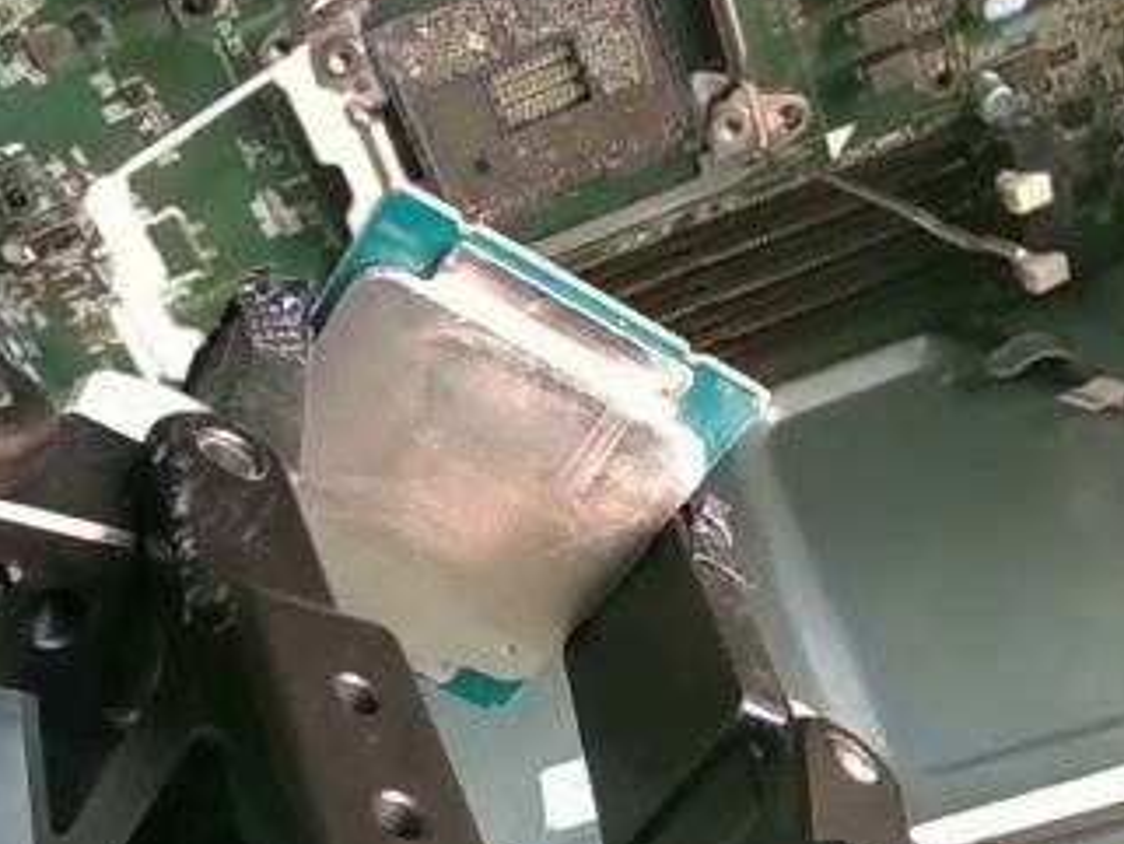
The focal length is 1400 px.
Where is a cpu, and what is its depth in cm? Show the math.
Location: (470, 471)
Endpoints: (308, 364), (635, 555)
Size in the image = sqrt((635 - 308)^2 + (555 - 364)^2) = 379 px
Real size: about 4.0 cm
Depth = focal length * real size / size in the image = 1400 * 4.0 / 379 = 14.8 cm
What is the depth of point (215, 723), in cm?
8.8
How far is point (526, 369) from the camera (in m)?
0.137
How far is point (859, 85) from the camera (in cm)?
29.3
